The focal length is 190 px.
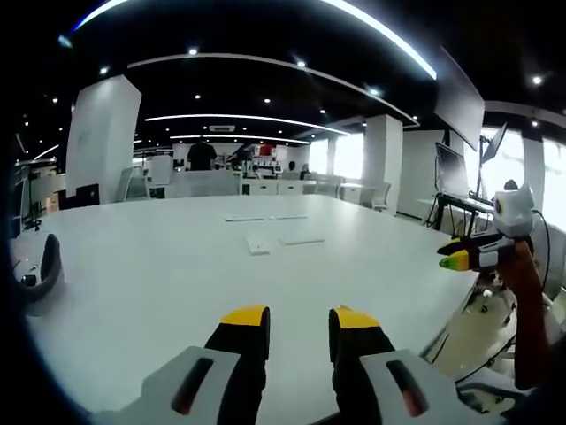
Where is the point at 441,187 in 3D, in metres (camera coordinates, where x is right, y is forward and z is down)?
(0.652, 0.645, -0.143)

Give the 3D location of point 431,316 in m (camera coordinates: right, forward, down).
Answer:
(0.189, 0.185, 0.136)

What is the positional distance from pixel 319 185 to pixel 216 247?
2.723m

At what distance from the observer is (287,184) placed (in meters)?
2.832

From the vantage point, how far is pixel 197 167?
3.015 meters

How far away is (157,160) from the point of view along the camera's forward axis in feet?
6.192

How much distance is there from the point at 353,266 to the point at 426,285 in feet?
0.489

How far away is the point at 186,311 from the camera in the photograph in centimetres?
18.4

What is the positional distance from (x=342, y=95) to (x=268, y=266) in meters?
4.336

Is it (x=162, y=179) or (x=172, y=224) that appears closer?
(x=172, y=224)

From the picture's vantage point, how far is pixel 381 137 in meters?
3.942

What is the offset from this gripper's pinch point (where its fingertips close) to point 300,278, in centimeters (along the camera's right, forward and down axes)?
(0.9, 17.0, 4.6)

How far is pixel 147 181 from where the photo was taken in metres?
1.823

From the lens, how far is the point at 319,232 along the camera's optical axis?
53.6 centimetres

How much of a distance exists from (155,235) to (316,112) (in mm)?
5235

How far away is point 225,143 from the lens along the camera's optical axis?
5.749 m

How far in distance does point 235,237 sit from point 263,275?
0.187 m

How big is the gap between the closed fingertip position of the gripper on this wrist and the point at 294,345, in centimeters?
8.7

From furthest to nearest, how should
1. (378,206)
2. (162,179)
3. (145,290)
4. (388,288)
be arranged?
1. (378,206)
2. (162,179)
3. (388,288)
4. (145,290)

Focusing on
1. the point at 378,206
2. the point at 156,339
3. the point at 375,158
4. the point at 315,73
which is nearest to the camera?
the point at 156,339

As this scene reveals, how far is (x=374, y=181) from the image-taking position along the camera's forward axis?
4269 mm

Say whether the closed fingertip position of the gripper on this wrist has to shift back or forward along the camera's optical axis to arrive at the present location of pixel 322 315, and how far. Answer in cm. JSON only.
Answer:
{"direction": "forward", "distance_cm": 8.4}

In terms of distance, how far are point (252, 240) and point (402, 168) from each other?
224.73 inches

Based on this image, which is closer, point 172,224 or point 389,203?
point 172,224

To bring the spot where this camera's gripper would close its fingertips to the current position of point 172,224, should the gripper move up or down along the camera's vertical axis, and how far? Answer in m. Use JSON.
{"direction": "up", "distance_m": 0.034}

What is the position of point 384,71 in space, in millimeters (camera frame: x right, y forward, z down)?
(1500, 2176, -2516)
